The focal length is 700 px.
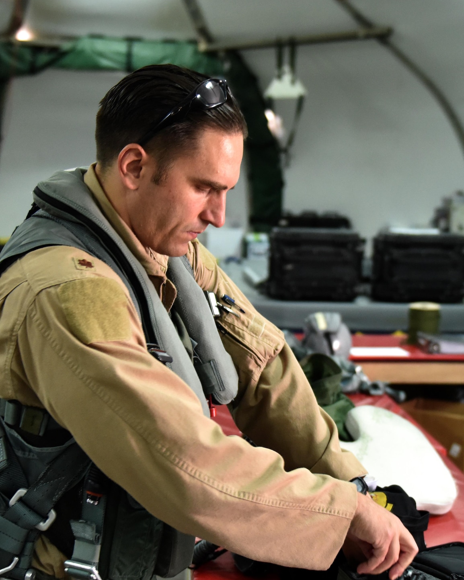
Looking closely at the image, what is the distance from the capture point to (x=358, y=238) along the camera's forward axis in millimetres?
4235

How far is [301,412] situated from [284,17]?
6309mm

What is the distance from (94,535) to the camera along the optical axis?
3.46 ft

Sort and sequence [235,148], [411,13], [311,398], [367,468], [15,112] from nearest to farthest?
[235,148] < [311,398] < [367,468] < [411,13] < [15,112]

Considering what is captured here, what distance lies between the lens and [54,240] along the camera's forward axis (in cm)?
104

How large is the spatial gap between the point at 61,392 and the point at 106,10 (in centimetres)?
693

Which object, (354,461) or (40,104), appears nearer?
(354,461)

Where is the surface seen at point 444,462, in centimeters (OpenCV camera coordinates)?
(72, 58, 235)

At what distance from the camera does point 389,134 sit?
7.84 metres

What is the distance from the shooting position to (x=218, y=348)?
131cm

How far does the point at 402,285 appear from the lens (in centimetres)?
427

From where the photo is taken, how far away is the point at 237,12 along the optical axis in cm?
695

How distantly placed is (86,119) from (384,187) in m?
3.38

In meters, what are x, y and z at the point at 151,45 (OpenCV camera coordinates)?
(-0.85, -2.56, 7.51)

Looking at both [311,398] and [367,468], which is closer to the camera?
[311,398]

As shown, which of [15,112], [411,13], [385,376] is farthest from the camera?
[15,112]

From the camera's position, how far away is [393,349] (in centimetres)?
368

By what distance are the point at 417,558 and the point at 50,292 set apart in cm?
84

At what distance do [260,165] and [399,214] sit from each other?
5.49ft

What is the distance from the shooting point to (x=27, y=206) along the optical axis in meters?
7.76

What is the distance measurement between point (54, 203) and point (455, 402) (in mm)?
3094

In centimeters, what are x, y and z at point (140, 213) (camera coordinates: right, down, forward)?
(-15, -12, 114)

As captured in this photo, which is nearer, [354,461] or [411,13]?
[354,461]
